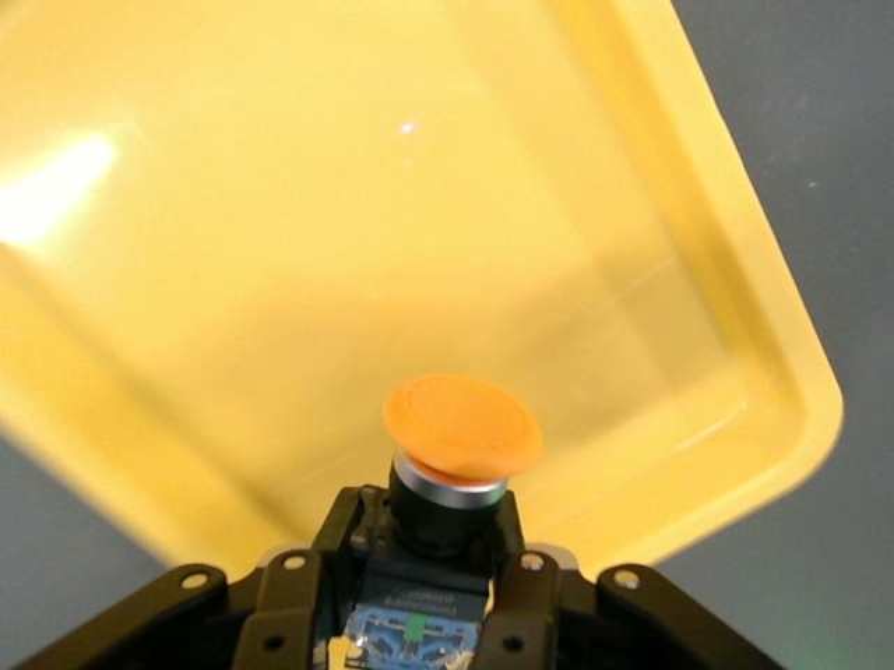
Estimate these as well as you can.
how wide would u say the orange-yellow button located at (x=457, y=425) is 4.0 cm.
How far off is the yellow tray located at (x=277, y=210) from whoever took this picture? 19.9 cm.
So how far away from us is the orange-yellow button located at (x=457, y=425) in this picture? 13.1 cm.
